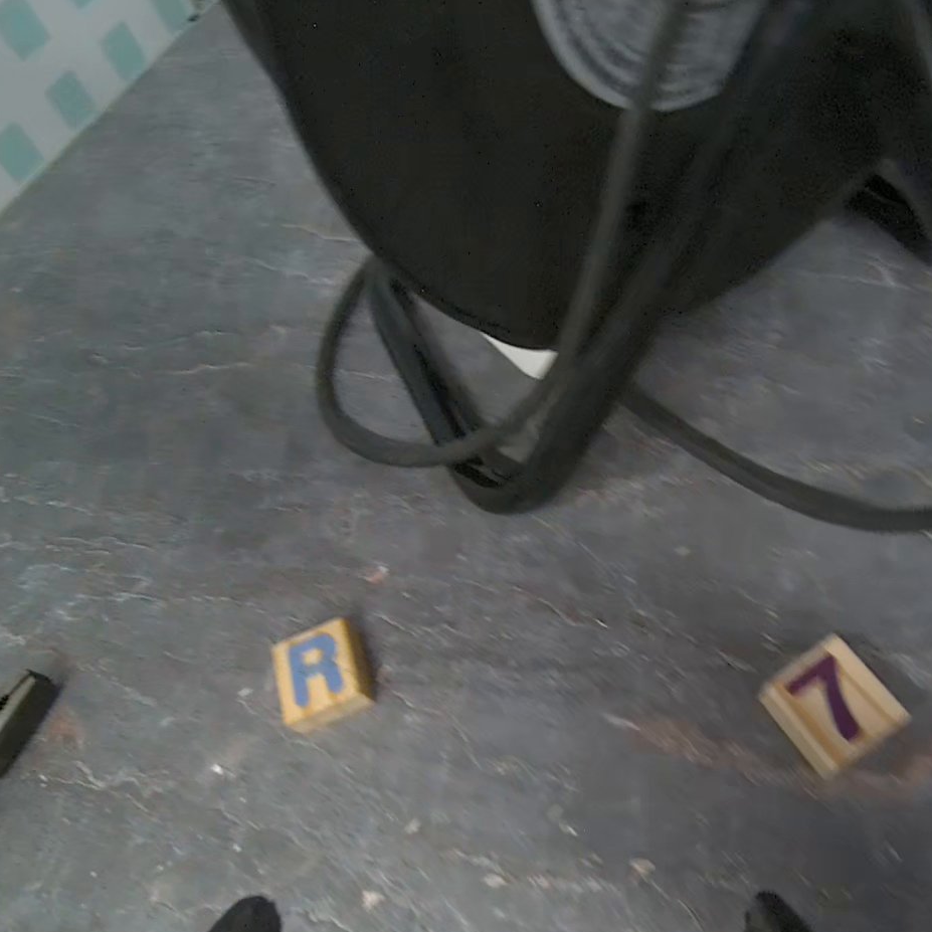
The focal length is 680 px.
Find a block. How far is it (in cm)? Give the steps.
Pixel: (839, 713)
Edges: (790, 739), (873, 673)
Span in the image = sqrt((873 - 790)^2 + (739 - 673)^2) = 106 px
Actual span ≈ 3.3 cm
Distance = focal length * actual span / span in the image = 680 * 3.3 / 106 = 21.2 cm
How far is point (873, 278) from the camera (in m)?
0.29
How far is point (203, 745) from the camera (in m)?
0.26
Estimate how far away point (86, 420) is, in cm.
35.1
